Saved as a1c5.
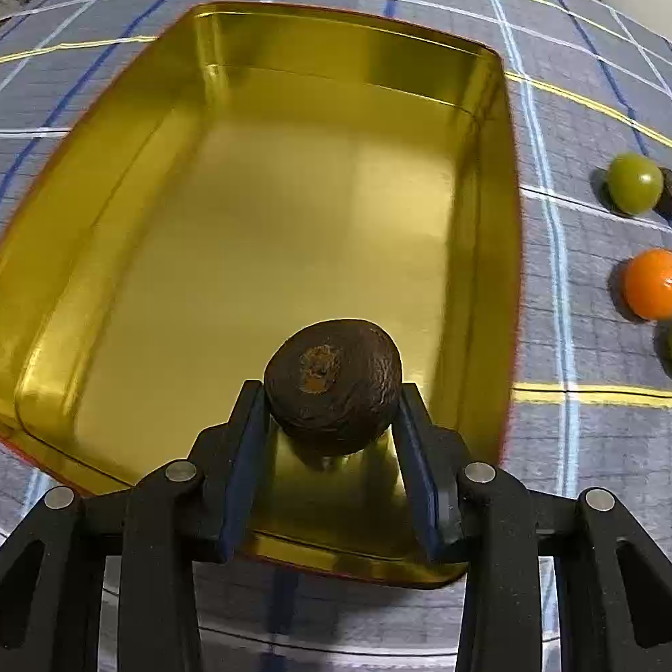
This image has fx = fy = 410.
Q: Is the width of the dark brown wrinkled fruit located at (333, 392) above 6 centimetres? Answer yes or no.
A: No.
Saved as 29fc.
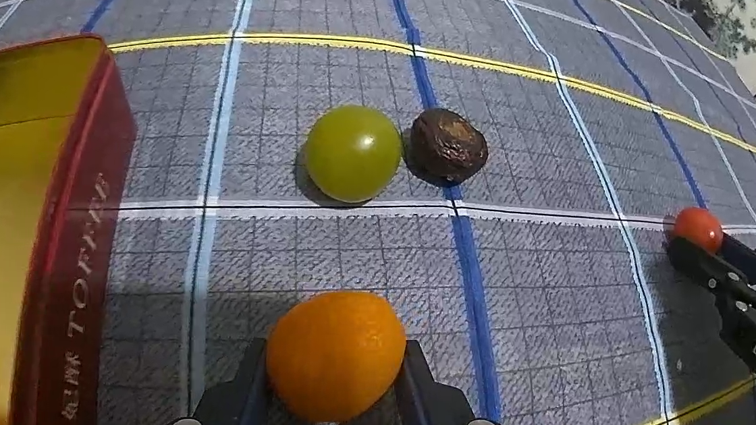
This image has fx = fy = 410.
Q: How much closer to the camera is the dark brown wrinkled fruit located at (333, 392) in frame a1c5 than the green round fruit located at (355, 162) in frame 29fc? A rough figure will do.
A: 4 centimetres.
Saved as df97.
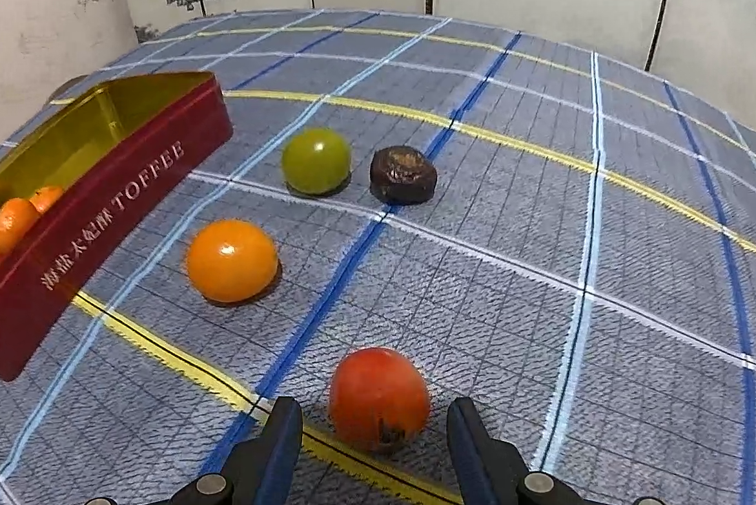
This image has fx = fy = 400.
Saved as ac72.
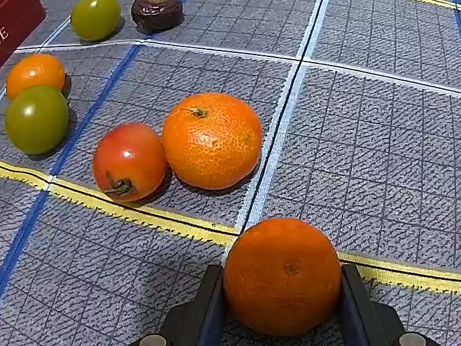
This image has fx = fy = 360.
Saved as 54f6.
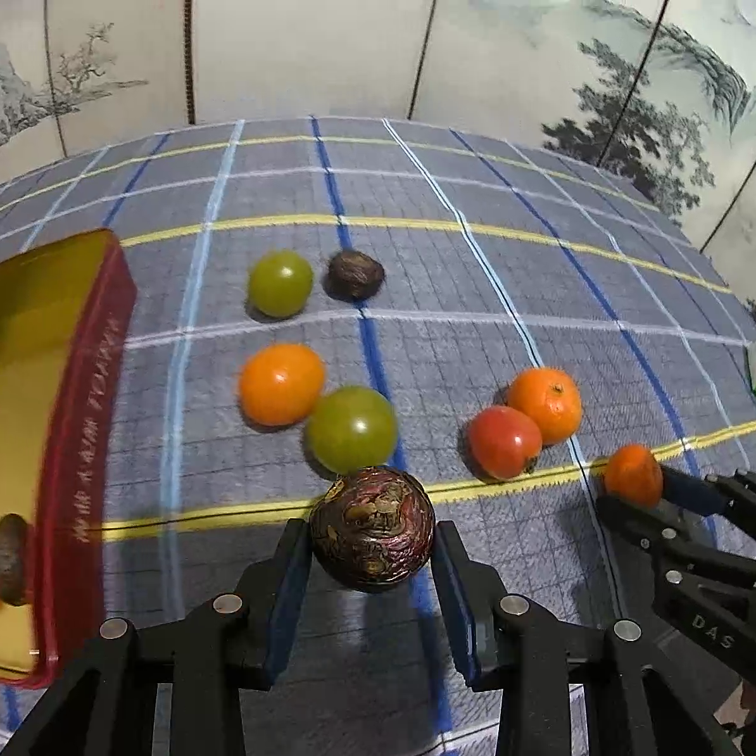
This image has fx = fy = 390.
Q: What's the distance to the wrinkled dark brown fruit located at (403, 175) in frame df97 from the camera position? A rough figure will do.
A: 19 centimetres.
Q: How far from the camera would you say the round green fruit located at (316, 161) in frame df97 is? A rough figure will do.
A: 19 centimetres.
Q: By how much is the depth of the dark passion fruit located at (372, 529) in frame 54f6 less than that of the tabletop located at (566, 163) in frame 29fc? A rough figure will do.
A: 9 centimetres.
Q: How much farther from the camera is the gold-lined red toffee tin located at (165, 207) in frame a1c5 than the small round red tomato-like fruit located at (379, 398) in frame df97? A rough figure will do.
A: 7 centimetres.
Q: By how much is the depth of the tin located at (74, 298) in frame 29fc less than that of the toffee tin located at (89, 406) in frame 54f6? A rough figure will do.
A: 3 centimetres.
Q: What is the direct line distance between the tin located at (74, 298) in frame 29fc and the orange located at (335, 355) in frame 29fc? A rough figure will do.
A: 8 centimetres.
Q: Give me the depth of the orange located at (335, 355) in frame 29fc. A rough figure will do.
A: 10 centimetres.
